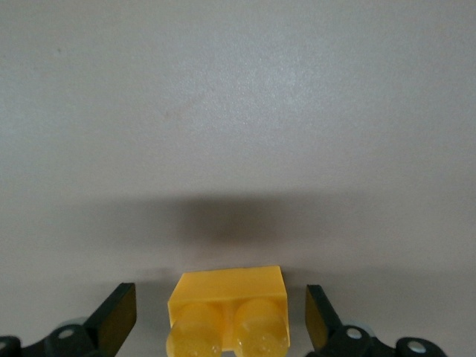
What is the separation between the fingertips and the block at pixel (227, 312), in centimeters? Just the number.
2.0
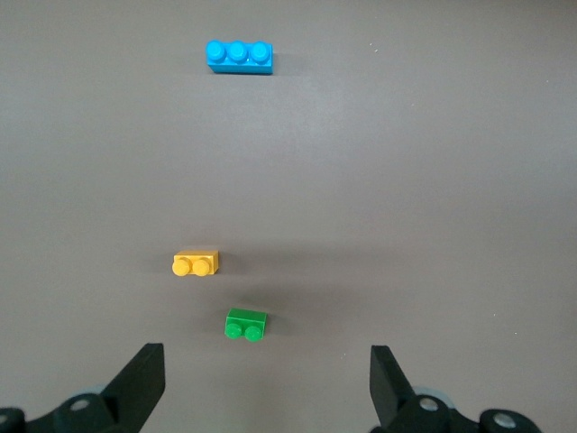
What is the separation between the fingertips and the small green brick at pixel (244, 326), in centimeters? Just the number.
40.7
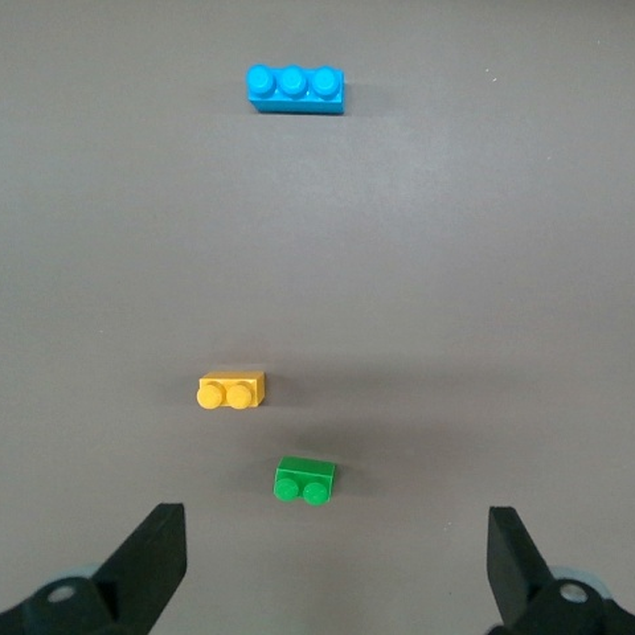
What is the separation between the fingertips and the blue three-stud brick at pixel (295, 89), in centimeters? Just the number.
43.9
